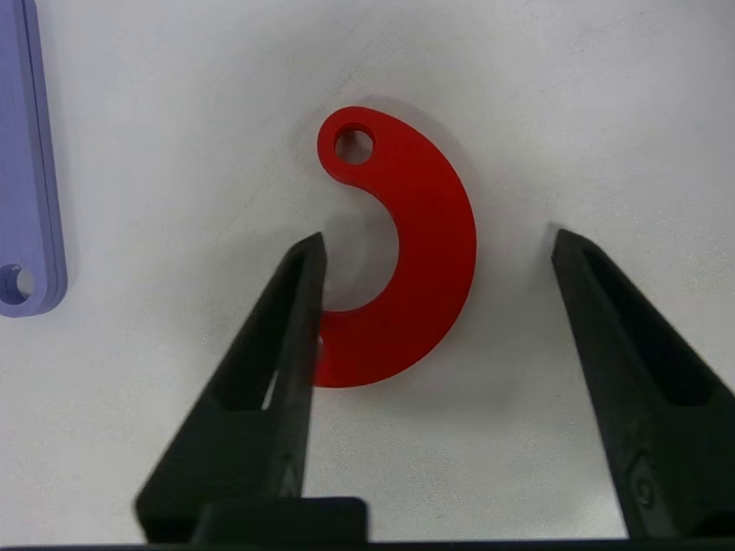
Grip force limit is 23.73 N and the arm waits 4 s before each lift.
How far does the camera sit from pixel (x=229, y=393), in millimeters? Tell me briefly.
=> Maybe 80 millimetres.
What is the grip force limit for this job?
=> The grip force limit is 23.73 N.
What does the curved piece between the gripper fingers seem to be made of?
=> Probably plastic
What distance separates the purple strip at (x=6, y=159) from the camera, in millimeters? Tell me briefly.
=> Roughly 131 millimetres.
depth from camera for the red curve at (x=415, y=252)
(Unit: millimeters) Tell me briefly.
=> About 119 millimetres from the camera.
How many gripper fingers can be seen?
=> Two gripper fingers can be seen.
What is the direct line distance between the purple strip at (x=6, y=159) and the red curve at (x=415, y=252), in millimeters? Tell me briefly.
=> Just about 105 millimetres.
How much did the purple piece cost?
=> The photo can't show its price.
